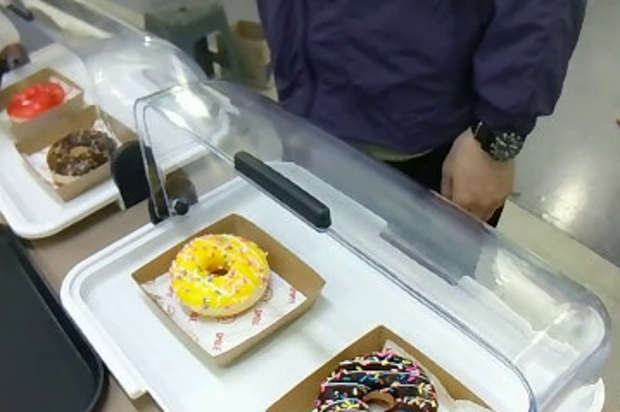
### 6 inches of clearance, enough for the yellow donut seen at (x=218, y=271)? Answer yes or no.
Yes.

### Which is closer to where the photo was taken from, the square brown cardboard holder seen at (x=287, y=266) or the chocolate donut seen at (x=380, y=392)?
chocolate donut

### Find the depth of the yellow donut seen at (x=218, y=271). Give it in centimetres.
60.0

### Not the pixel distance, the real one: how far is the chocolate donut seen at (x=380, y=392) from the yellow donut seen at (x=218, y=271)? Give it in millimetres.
208

